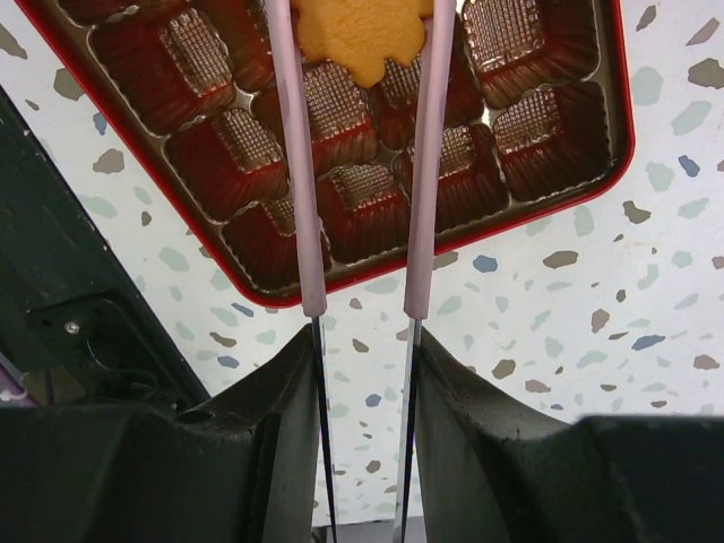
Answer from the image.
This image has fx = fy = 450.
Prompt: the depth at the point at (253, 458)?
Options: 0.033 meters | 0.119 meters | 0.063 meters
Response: 0.063 meters

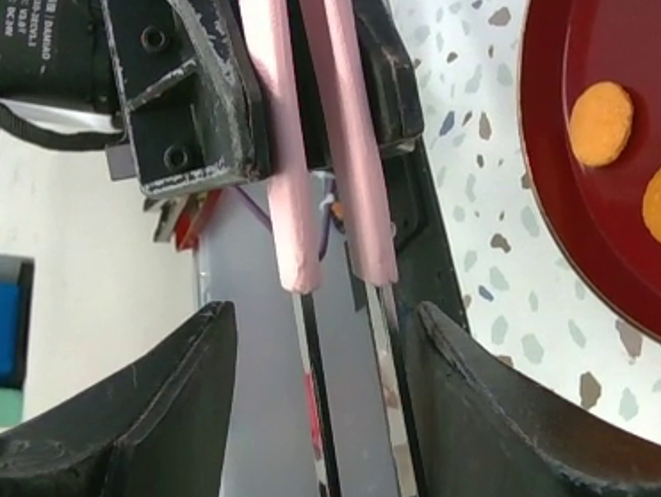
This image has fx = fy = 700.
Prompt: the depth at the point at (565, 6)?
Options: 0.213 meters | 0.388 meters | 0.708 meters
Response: 0.388 meters

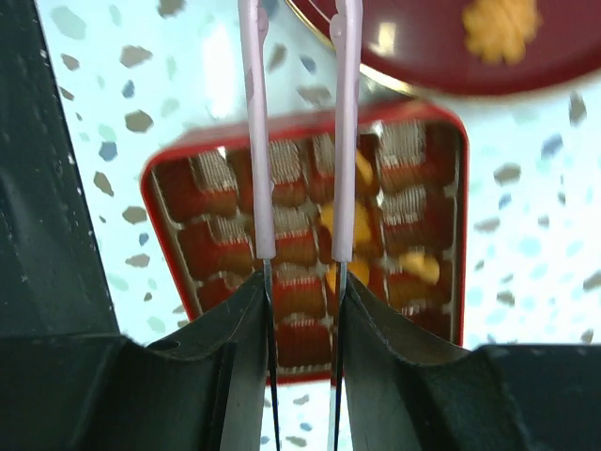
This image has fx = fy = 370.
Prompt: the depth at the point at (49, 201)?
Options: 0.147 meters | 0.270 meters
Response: 0.270 meters

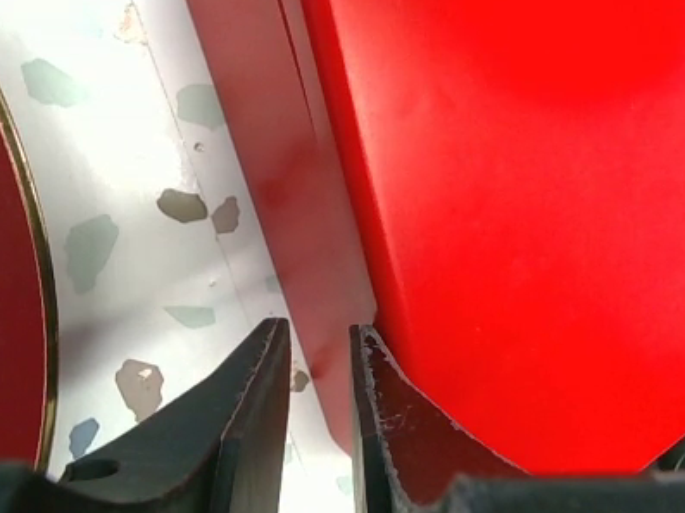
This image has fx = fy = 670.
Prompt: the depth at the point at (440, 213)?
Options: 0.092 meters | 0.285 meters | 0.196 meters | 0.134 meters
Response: 0.134 meters

